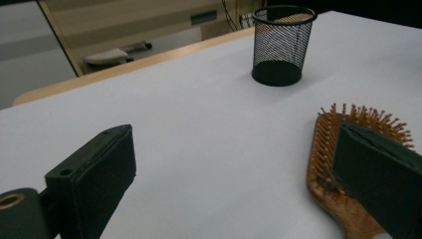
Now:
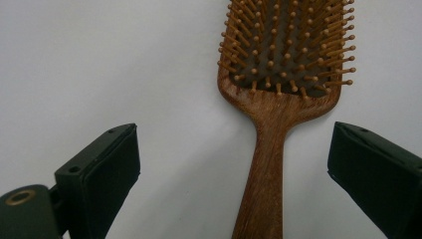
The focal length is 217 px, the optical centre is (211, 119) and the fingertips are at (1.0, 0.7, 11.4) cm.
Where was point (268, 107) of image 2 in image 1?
[352, 210]
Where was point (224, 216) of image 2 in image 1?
out of view
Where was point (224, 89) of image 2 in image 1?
[312, 189]
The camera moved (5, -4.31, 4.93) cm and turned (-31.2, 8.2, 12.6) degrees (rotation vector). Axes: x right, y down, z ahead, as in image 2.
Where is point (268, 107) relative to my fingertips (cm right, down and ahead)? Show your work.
In image 1: (352, 210)
Lens distortion: small
With the camera's turn undone = (352, 210) rotated by (31.2, -8.2, -12.6) degrees = (309, 59)
Disparity in y = 59 − 107 = -48 px
Pixels from centre = 59 − 119 = -60 px
Depth = (focal length × move down − pixels from centre × move ahead) ÷ disparity = (217 × (-4.31) − (-60) × 4.93) ÷ (-48) = (-935.27 − (-295.8)) ÷ (-48) = -639.47 ÷ (-48) = 13.3 cm
Right of the camera = (x − centre x) × depth ÷ focal length = (268 − 211) × 13.3 ÷ 217 = 3.5 cm
Down from the camera = (y − centre y) × depth ÷ focal length = (107 − 119) × 13.3 ÷ 217 = -0.7 cm
Offset = (right, down, depth) − fingertips = (3.5, -0.7, 13.3) − (1.0, 0.7, 11.4) = (2.5, -1.4, 1.9) cm
Would closing now pinch that exact spot? no
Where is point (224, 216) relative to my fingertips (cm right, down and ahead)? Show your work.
In image 1: out of view, so can't triangulate
Depth ≈ 13.6 cm
Right of the camera = (x − centre x) × depth ÷ focal length = (224 − 211) × 13.6 ÷ 217 = 0.8 cm
Down from the camera = (y − centre y) × depth ÷ focal length = (216 − 119) × 13.6 ÷ 217 = 6.1 cm
Offset = (right, down, depth) − fingertips = (0.8, 6.1, 13.6) − (1.0, 0.7, 11.4) = (-0.2, 5.4, 2.2) cm
Would closing now pinch that exact spot? no
